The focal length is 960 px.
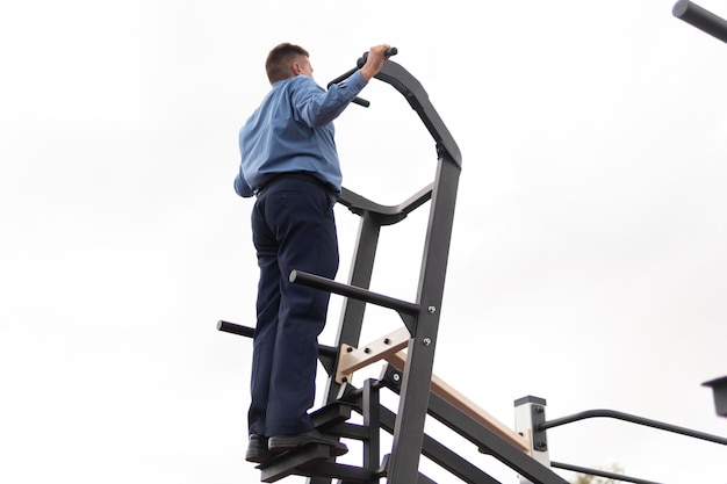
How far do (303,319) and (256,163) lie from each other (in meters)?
0.62

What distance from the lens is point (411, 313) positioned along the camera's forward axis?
2.95m

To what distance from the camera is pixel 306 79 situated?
11.1 ft

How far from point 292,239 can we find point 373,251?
797 mm

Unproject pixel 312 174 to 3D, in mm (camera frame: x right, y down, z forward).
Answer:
(-170, -227, 3225)

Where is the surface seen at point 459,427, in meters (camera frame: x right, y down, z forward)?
(0.33, 0.64, 3.29)

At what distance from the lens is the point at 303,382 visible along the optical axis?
298 centimetres

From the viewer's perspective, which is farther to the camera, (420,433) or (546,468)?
(546,468)

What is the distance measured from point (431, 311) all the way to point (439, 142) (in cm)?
59

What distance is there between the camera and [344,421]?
300 cm

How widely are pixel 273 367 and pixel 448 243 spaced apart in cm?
69

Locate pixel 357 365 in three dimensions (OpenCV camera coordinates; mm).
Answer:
(-23, 440, 3420)

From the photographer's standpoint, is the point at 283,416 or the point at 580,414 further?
the point at 580,414

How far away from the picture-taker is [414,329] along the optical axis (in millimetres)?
2930

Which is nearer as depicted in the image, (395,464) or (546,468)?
(395,464)

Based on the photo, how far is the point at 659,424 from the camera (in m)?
4.36

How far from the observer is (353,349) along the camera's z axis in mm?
3525

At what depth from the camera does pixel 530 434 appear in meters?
4.13

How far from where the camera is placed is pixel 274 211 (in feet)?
10.4

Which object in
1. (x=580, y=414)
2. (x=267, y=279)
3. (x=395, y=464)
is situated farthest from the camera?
(x=580, y=414)

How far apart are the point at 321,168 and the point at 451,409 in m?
0.93

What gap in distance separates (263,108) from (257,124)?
69 millimetres

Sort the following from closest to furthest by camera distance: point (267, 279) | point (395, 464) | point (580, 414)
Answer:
point (395, 464) → point (267, 279) → point (580, 414)
